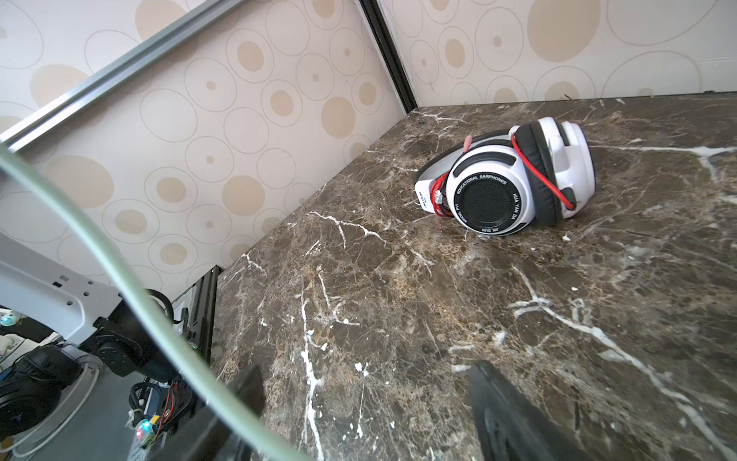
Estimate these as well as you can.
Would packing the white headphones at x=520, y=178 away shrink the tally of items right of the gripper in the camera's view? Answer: Yes.
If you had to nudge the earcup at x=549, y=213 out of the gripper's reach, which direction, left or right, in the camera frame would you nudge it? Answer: Right.
